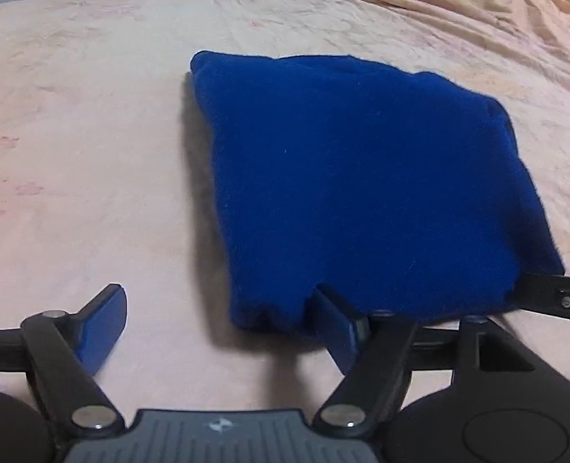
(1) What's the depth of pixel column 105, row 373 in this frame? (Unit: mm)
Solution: Approximately 147 mm
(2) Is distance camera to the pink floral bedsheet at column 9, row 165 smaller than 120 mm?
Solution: No
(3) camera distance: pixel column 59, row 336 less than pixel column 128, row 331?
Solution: Yes
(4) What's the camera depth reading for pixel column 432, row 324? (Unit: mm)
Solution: Approximately 186 mm
